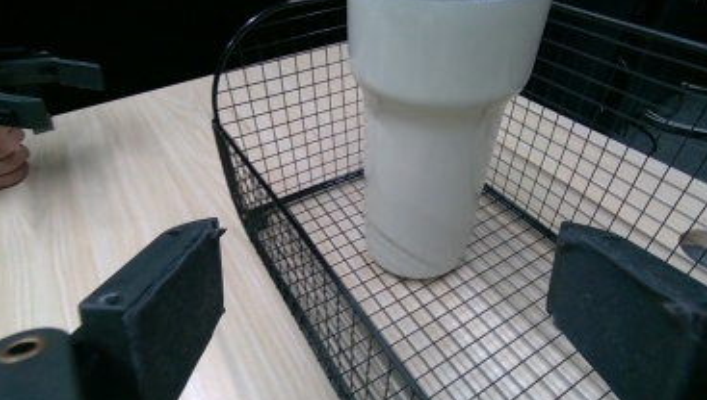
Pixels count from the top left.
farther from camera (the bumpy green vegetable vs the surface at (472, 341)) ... can't see any bumpy green vegetable
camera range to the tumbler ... 212 mm
